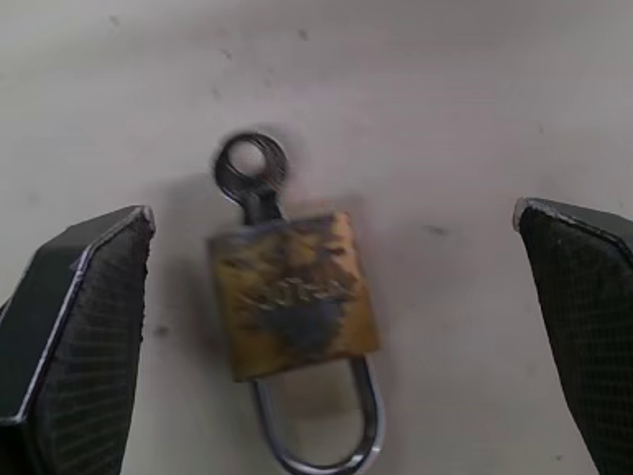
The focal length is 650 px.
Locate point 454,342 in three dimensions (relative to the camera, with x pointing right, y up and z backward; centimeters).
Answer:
(2.2, -1.7, -10.8)

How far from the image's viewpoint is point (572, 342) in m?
0.089

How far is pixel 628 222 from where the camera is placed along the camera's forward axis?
0.082 metres

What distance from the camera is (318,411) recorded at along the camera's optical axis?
0.350 feet

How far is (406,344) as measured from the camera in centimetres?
10.8

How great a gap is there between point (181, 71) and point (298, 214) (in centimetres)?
3.6

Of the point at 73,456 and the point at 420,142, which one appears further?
the point at 420,142

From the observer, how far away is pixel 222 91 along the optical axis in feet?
0.392

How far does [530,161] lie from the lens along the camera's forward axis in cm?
11.7

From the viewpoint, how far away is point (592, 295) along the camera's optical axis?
0.269 ft

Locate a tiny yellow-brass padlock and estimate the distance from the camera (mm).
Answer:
(296,299), 101 mm

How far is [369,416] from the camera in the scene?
0.104 meters

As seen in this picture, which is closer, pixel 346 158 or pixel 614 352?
pixel 614 352

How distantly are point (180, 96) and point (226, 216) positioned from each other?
0.082 ft

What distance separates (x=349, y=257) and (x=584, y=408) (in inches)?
1.52

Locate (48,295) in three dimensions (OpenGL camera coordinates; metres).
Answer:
(-0.029, -0.006, -0.068)

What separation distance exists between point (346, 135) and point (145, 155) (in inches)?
1.45
